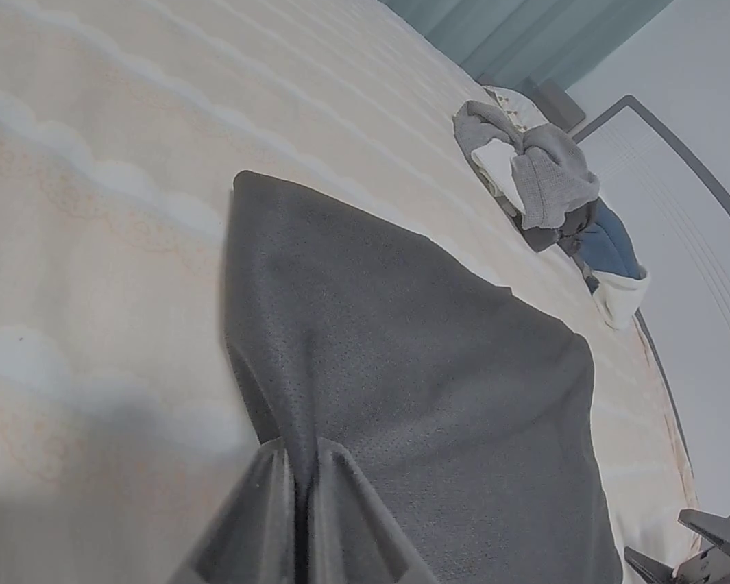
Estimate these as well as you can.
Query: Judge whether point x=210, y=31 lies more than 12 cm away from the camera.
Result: yes
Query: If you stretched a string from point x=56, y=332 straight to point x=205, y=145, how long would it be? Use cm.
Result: Measured in 3D, the distance from point x=56, y=332 to point x=205, y=145 is 11 cm.
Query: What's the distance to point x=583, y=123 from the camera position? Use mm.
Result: The distance between the lens and point x=583, y=123 is 1349 mm.
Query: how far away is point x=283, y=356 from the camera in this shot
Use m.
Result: Point x=283, y=356 sits 0.11 m from the camera.
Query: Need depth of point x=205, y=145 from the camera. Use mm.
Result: The distance between the lens and point x=205, y=145 is 144 mm.
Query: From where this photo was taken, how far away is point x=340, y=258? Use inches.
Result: The distance from the camera to point x=340, y=258 is 6 in.
